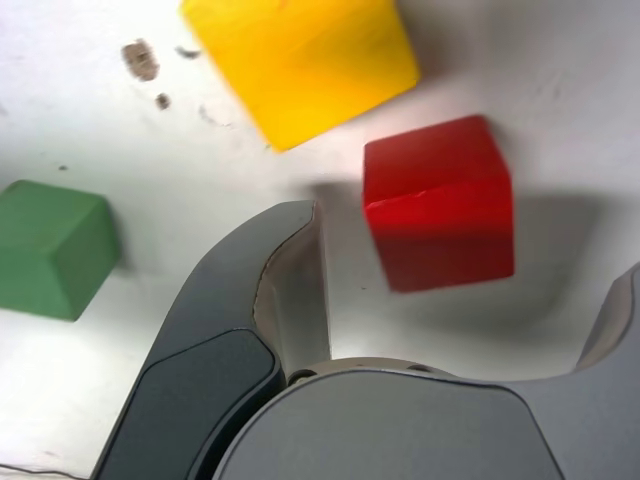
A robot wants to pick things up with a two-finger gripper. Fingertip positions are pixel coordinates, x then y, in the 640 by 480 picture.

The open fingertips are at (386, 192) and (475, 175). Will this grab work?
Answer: No

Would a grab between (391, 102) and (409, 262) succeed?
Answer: Yes

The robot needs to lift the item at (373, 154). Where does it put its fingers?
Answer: [[344, 206], [526, 169]]

